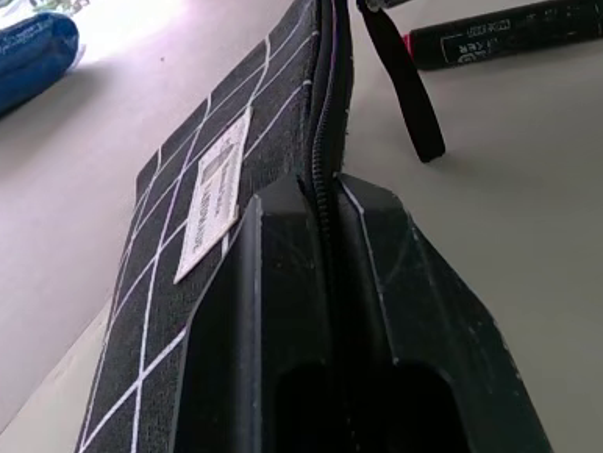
**Is the distance from the camera to pixel (63, 171) smaller than the distance from the camera to pixel (352, 211)? Return a boolean.**
false

**Between pixel (194, 131) and pixel (272, 299), which is further from where the shot was taken? Answer in a sentence.**
Measured from the camera, the farther of pixel (272, 299) and pixel (194, 131) is pixel (194, 131).

**Which is closer to where the photo was taken from, pixel (3, 405) or pixel (525, 402)? Answer in a sentence.**
For pixel (3, 405) versus pixel (525, 402), closer to the camera is pixel (525, 402).

**What's the camera's distance to pixel (428, 114)? Answer in a sentence.**
The distance from the camera to pixel (428, 114) is 20.6 centimeters.

**distance from pixel (525, 402) to pixel (272, 299)? Tell me briefly.**
Straight-line distance, pixel (525, 402) to pixel (272, 299): 2.7 centimeters.

**Pixel (3, 405) from pixel (428, 114), distance? Tell me briefly.**
Straight-line distance, pixel (3, 405) to pixel (428, 114): 16.8 centimeters.

